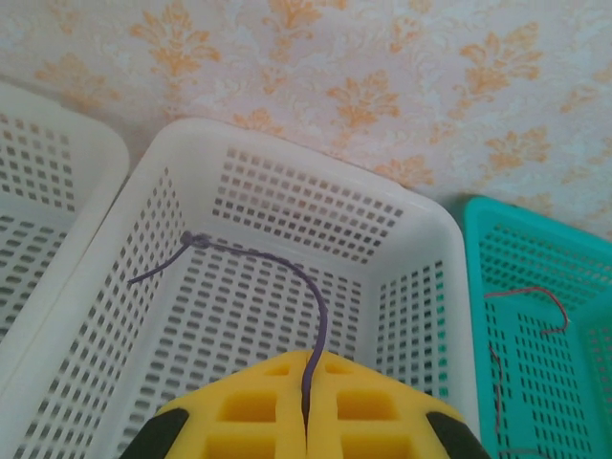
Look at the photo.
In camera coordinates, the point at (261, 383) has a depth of 2.9 inches.
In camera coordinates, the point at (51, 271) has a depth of 8.3 inches.
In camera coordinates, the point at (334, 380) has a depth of 2.9 inches.
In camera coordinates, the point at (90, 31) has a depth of 9.9 inches.
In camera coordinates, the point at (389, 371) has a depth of 12.5 inches.
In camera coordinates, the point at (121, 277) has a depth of 9.8 inches.
